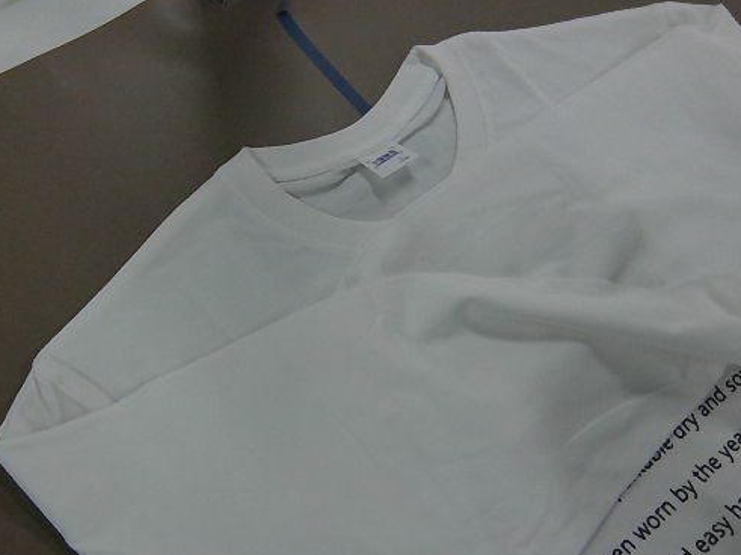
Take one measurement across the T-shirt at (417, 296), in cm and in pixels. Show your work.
Actual span ≈ 28.6 cm
Edge pixels: (263, 148), (620, 491)
Span in pixels = sqrt((620 - 263)^2 + (491 - 148)^2) = 495 px
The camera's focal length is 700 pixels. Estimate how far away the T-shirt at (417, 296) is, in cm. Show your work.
Distance = focal length * actual span / span in pixels = 700 * 28.6 / 495 = 40.4 cm
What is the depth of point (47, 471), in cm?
35.6
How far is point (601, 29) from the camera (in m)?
0.516
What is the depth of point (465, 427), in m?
0.378
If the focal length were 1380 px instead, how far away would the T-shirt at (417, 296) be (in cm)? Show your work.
Distance = focal length * actual span / span in pixels = 1380 * 28.6 / 495 = 79.7 cm
